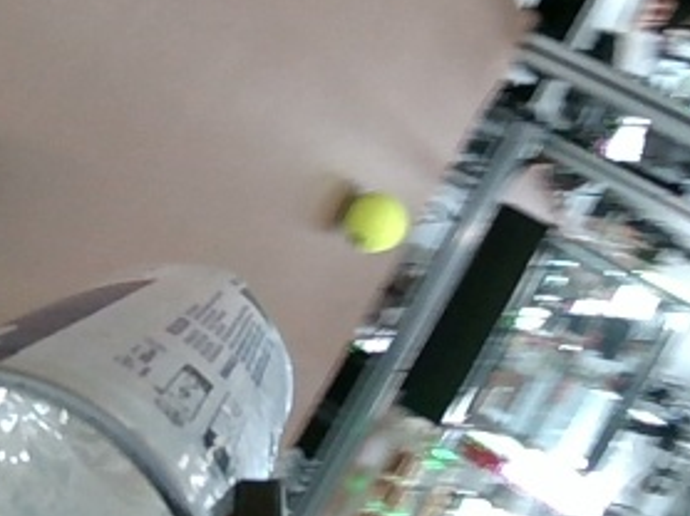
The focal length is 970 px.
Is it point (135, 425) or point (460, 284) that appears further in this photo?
point (460, 284)

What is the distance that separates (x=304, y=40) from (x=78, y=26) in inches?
10.75

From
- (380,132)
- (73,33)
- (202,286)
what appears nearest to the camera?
(202,286)

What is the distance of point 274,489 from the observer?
160 mm

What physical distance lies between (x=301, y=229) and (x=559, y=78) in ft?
1.90

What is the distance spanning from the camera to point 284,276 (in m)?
0.98

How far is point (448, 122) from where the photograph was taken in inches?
49.30

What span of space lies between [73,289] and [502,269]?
1.37 m

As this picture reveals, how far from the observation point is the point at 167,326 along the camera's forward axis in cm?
17.2

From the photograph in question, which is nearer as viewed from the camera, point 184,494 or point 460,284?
point 184,494

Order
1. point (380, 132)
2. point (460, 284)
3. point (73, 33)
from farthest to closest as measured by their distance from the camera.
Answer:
point (460, 284)
point (380, 132)
point (73, 33)

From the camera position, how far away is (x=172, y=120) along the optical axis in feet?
2.00

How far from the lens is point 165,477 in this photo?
0.13 meters

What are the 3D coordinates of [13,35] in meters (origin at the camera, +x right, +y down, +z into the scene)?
(-0.154, -0.103, 0.432)

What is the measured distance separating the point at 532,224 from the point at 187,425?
1.77m

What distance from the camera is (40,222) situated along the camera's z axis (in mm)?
534

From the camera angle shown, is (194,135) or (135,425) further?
(194,135)

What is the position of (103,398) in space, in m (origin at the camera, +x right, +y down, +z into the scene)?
(-0.035, 0.020, 0.136)

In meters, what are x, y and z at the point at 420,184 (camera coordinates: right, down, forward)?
(0.100, -0.099, 1.299)

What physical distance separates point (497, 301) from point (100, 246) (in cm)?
136.2

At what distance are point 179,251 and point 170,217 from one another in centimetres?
5.0

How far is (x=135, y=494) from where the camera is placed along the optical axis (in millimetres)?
210

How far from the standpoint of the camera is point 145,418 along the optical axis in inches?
5.44
